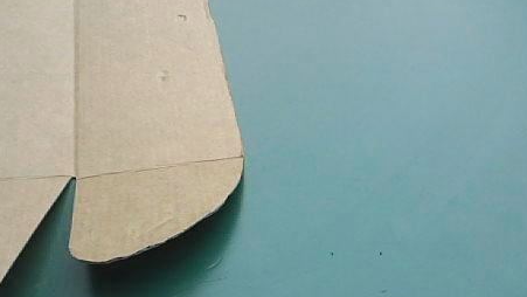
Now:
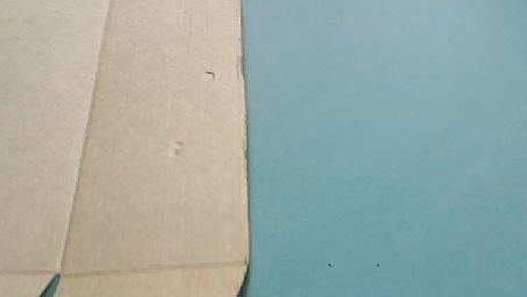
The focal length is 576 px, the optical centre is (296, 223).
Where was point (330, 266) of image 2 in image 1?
[332, 254]
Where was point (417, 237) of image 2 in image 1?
[420, 227]
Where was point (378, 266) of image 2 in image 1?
[380, 254]
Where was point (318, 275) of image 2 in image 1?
[320, 263]
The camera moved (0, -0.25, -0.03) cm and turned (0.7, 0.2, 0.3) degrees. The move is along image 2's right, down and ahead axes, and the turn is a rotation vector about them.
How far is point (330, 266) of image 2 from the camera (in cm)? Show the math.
Same point in image 1: (332, 254)
Lens distortion: small
Without the rotation = (332, 254) rotated by (-0.7, -0.2, -0.3) degrees = (330, 261)
Shift in y = 261 - 266 = -5 px, too small to triangulate
Depth by eye: about 30.5 cm
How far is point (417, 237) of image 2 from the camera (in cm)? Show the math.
Same point in image 1: (420, 227)
Lens distortion: small
Without the rotation = (420, 227) rotated by (-0.7, -0.2, -0.3) degrees = (418, 233)
Shift in y = 233 - 237 = -4 px, too small to triangulate
Depth by eye: about 31.7 cm
